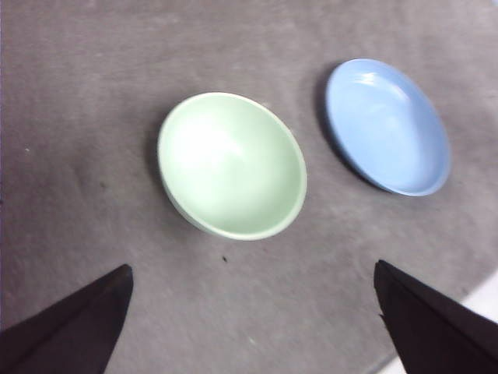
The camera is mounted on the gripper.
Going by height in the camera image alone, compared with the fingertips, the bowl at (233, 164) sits higher.
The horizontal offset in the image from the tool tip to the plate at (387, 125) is 0.185 m to the right.
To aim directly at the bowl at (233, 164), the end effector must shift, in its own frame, down.
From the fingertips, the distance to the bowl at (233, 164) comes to 0.239 m.
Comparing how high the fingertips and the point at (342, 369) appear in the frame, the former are higher.
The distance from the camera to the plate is 0.499 m.
